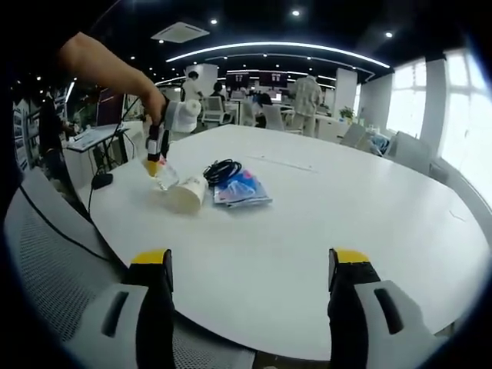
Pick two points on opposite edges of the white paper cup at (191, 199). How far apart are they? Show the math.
True span ≈ 6.8 cm
Opposite edges: (185, 181), (195, 211)
Apparent span = √((195 − 185)² + (211 − 181)²) = 32 px
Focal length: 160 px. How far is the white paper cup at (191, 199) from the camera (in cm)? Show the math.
Distance from the camera = focal length × true span / apparent span = 160 × 6.8 / 32 = 34.0 cm
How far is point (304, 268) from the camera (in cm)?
23.4
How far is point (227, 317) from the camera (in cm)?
15.9
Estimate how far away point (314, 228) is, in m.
0.319
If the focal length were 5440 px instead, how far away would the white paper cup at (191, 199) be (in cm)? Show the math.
Distance from the camera = focal length × true span / apparent span = 5440 × 6.8 / 32 = 1156.0 cm
